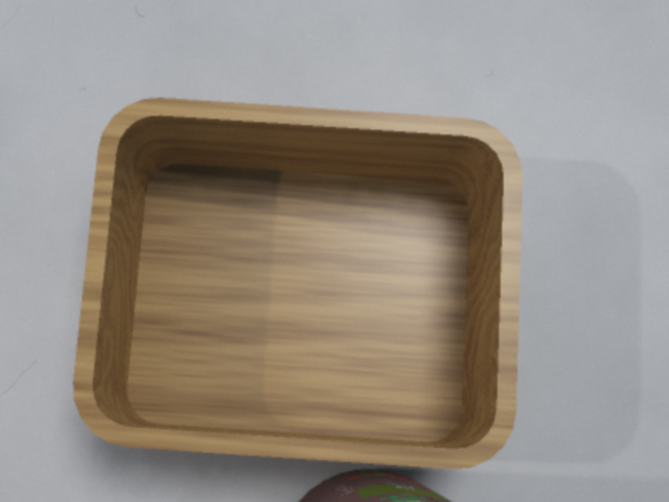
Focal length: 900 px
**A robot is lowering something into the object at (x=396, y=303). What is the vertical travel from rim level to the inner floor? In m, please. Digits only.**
0.055

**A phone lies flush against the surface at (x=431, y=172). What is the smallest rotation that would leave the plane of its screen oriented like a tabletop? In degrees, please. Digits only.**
90

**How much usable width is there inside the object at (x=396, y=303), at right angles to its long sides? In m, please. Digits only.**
0.093

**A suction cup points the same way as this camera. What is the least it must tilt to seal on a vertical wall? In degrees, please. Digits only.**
80

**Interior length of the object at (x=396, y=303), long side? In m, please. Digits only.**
0.117

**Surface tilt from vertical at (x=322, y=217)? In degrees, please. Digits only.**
90

